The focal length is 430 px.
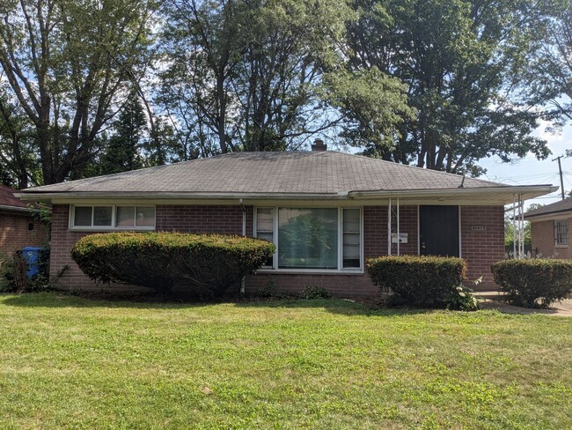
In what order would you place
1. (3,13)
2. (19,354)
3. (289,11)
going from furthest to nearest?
(3,13)
(289,11)
(19,354)

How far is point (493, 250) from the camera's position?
1043 cm

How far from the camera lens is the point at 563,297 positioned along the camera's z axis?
26.1ft

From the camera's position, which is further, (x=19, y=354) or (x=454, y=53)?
(x=454, y=53)

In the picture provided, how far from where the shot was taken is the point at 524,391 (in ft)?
13.0

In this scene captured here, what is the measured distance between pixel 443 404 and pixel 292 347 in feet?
6.60

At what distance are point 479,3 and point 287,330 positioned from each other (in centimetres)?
2518

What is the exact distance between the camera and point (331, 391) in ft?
12.8

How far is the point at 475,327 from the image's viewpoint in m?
6.30

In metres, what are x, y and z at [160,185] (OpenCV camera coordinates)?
(-3.12, -0.73, 10.62)

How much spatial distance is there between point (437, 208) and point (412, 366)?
669 cm

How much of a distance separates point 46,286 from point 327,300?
22.6ft

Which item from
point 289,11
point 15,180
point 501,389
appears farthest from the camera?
point 15,180

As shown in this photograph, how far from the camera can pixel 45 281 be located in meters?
10.7

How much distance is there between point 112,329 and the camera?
6.23 meters

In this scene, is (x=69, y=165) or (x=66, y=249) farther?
(x=69, y=165)

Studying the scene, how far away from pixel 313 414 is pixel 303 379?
71 cm

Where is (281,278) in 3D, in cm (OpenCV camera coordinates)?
(-12, 153, 1037)

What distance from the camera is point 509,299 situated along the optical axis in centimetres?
844

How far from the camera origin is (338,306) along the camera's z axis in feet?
27.6

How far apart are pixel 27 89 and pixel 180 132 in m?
8.18

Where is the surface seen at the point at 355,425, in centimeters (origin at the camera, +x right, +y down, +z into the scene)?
(55, 164, 332)

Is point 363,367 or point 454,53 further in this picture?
point 454,53
